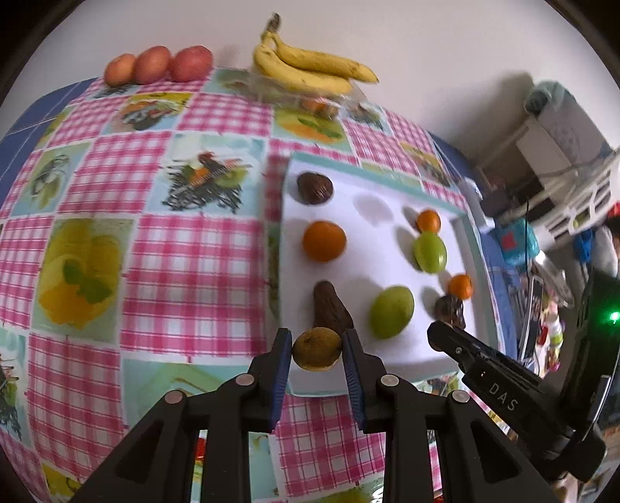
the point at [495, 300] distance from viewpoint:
32.6 cm
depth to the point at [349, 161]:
28.9 cm
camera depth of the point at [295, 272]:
20.8 cm
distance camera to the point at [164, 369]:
14.2 cm
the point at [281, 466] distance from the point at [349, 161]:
34.2 cm
